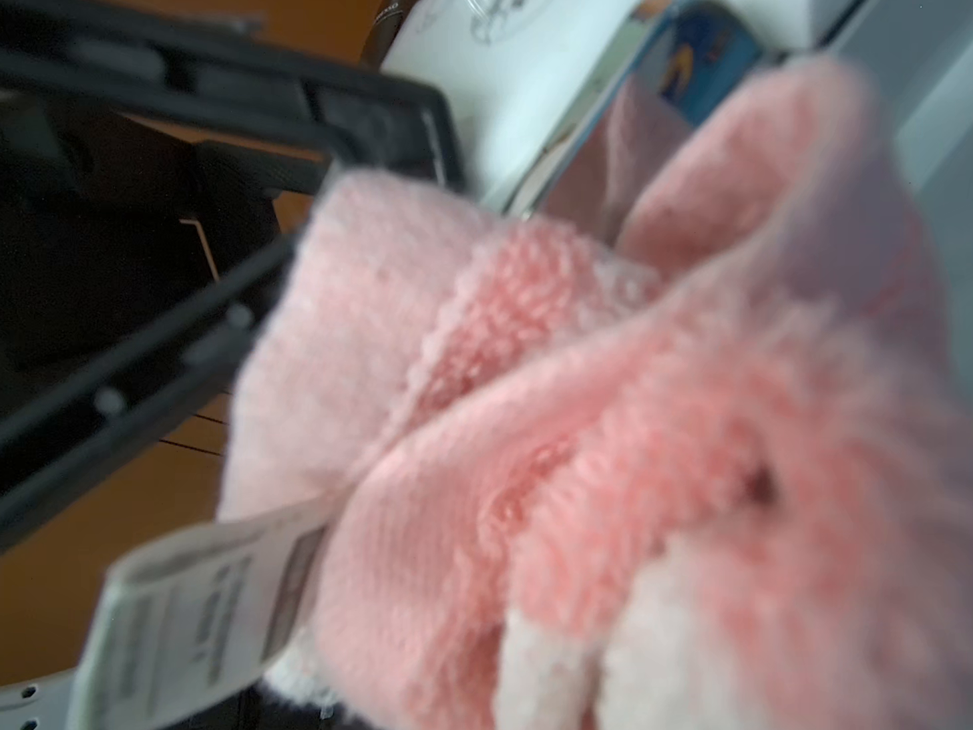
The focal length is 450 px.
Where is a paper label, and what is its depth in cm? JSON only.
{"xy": [206, 599], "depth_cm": 5.4}
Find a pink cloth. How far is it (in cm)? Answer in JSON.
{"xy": [656, 471], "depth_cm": 4.8}
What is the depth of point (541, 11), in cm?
8.7
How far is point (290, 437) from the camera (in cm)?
6.1
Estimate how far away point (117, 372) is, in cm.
5.7
